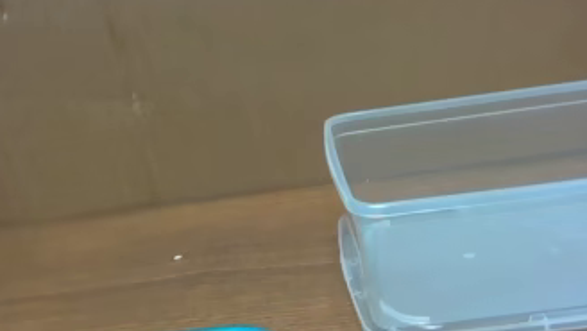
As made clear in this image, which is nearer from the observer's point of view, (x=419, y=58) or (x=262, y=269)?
(x=262, y=269)

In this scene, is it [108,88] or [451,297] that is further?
[108,88]

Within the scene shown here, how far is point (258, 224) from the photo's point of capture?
1.870 feet

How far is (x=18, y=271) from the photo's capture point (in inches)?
21.36

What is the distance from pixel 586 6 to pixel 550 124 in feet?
0.507

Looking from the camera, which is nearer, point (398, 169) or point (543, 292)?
point (543, 292)

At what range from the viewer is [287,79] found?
59.3cm

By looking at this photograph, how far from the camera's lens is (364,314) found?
0.413 m

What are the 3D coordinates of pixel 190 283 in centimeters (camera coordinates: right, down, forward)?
(-8.7, 10.0, 48.2)

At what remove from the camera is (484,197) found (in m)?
0.333

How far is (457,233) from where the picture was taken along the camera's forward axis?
343 millimetres

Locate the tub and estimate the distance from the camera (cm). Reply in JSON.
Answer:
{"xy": [582, 197], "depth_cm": 33.4}

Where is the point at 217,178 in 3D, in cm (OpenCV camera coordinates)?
(-8.3, 1.4, 63.4)

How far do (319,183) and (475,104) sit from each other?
208 mm

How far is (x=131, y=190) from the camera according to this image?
2.089 ft

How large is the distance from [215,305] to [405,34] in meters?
0.318

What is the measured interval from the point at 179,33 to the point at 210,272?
23.7 cm

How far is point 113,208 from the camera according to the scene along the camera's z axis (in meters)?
0.644
